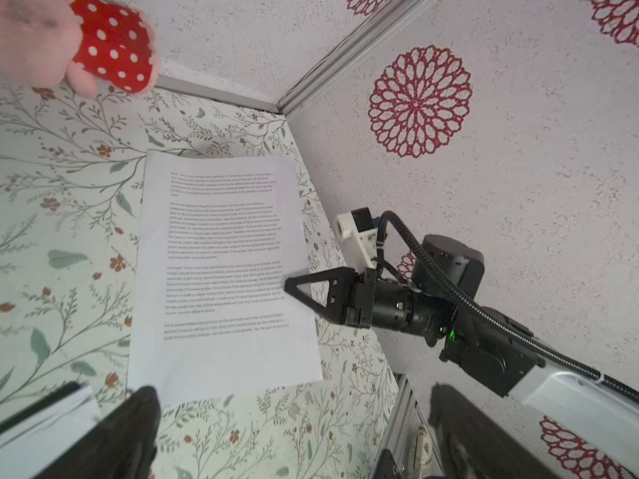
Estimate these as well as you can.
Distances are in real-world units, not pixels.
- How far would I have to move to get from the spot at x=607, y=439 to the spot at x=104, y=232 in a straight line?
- 55 cm.
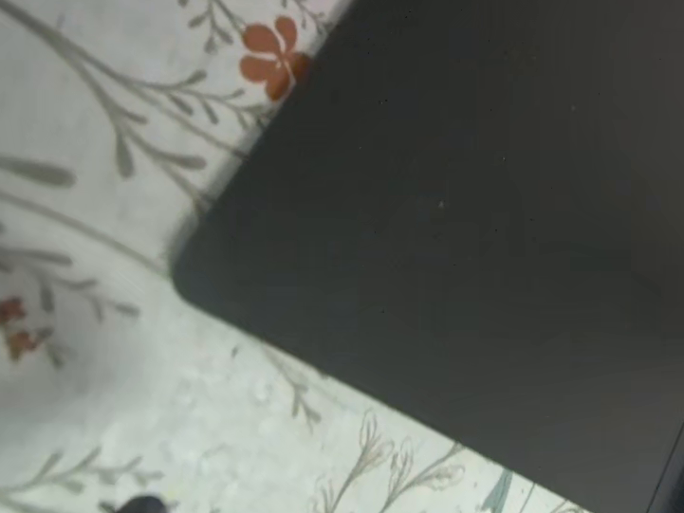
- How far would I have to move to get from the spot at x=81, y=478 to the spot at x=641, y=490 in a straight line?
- 21 cm.
